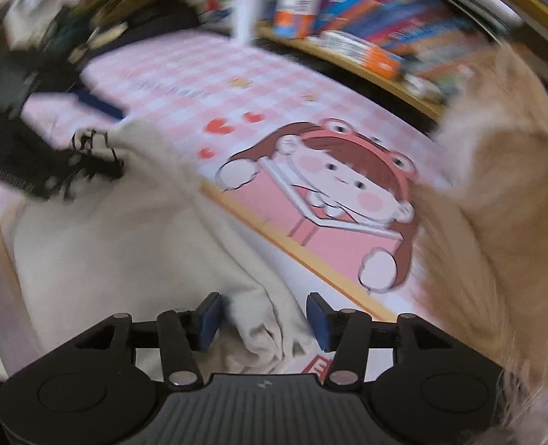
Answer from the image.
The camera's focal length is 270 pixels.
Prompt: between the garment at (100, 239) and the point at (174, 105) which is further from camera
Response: The point at (174, 105).

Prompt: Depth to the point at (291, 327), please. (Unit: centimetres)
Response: 14.5 centimeters.

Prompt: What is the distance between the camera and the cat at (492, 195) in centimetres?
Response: 19.0 centimeters.

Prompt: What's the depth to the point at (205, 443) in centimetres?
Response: 3.5 centimeters.

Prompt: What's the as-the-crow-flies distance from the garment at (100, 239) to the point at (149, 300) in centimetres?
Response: 5.5 centimeters.

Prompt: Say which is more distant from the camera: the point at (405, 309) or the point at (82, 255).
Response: The point at (405, 309).

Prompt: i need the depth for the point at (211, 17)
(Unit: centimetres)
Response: 59.6 centimeters.

